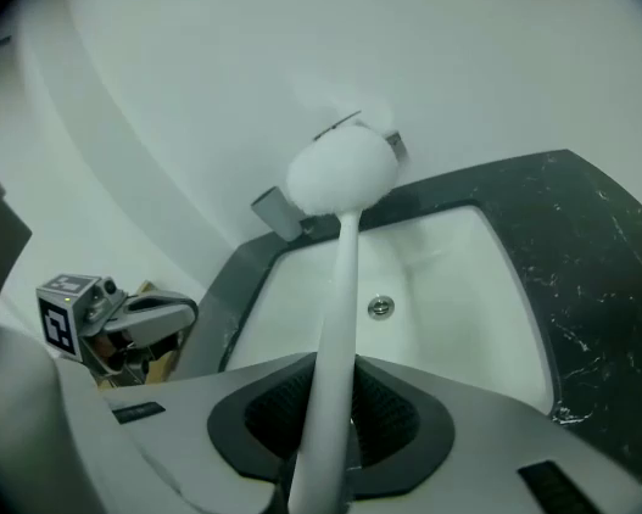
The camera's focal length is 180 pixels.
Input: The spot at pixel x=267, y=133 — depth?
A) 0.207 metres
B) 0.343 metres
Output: B) 0.343 metres
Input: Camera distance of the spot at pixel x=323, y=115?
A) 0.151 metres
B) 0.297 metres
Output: B) 0.297 metres
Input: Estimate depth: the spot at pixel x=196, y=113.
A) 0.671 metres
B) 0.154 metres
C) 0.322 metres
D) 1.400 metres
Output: C) 0.322 metres
